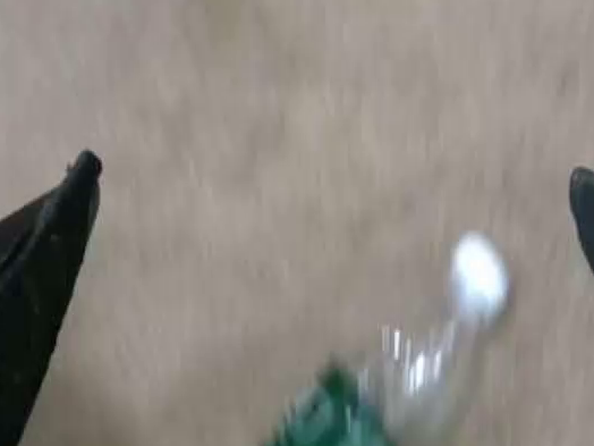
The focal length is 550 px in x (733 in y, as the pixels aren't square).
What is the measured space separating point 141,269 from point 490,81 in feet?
0.68

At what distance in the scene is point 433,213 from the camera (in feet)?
0.93

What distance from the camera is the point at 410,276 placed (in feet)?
0.91

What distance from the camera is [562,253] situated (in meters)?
0.27

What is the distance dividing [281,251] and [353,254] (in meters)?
0.04

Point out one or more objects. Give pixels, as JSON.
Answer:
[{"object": "blurred green-labelled clear plastic bottle", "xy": [353, 435]}]

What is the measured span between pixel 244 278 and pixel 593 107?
0.19 m

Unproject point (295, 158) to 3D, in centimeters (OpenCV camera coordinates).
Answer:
(-0.1, -2.7, 31.0)

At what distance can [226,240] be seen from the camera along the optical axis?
30.3cm

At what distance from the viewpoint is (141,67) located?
353 millimetres

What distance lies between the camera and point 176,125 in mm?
333

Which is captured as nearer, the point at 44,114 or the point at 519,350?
the point at 519,350

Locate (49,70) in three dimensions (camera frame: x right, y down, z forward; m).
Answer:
(-0.168, -0.077, 0.369)

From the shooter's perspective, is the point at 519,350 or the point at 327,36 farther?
the point at 327,36

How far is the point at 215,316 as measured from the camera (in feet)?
0.95

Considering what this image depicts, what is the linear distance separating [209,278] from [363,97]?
11.5cm

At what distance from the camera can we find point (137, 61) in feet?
1.16

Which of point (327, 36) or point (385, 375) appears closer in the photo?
point (385, 375)
